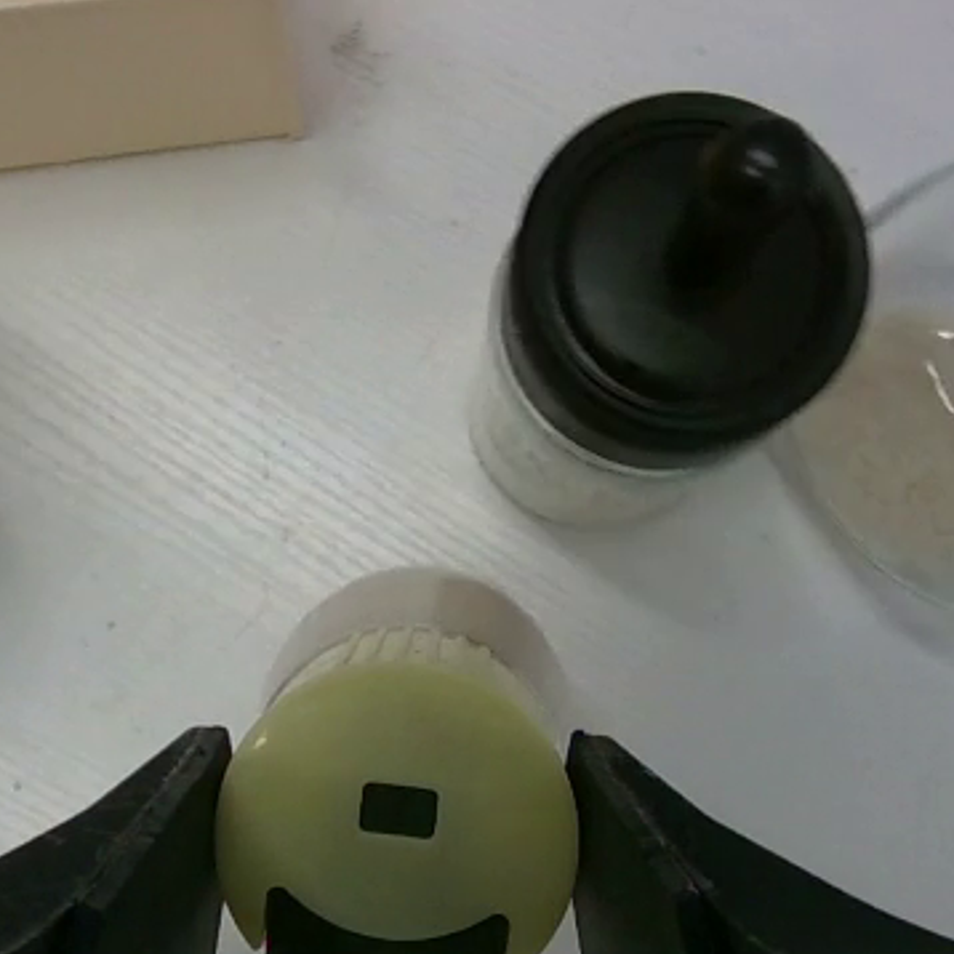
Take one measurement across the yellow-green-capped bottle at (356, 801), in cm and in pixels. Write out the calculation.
True size ≈ 4.3 cm
Opposite edges: (221, 816), (565, 778)
Apparent size = √((565 − 221)² + (816 − 778)²) = 346 px
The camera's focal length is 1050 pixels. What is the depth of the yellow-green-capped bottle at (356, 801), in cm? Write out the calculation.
Depth = focal length × true size / apparent size = 1050 × 4.3 / 346 = 13.0 cm
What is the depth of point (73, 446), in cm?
28.5
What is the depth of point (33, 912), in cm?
8.2
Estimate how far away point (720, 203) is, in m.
0.146
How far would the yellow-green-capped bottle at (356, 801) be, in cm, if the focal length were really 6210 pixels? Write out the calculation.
Depth = focal length × true size / apparent size = 6210 × 4.3 / 346 = 77.2 cm
